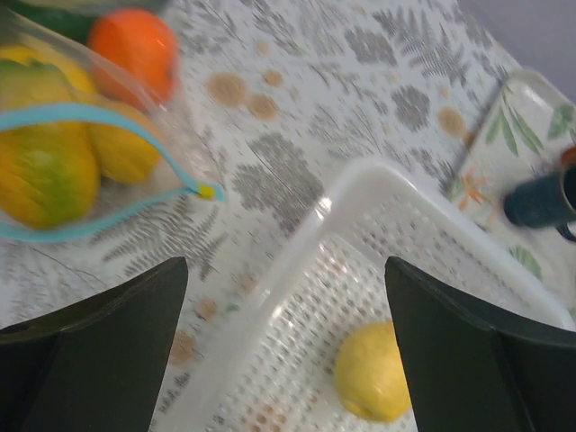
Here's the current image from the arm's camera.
### When laying out callouts, which side of the yellow-green fruit near (369, 371), right or left, is farther from the gripper?
Right

### If the camera photo were rotated 360 degrees, which side of the lemon near (129, 157) would the yellow-green fruit near (369, 371) appear on: right or left?
Right

### Trimming the image from the bottom edge upward, which of the lemon near (129, 157) or the yellow-green fruit near (369, 371) stays visible longer?
The lemon

### Cropping away the upper part of the picture bit by bit, which of the lemon near (129, 157) or the yellow-green fruit near (369, 371) is the last to remain?
The yellow-green fruit

### Which direction, left or right, do you sweep the lemon near (129, 157) to get it farther from the gripper, as the camera sees it?
Left

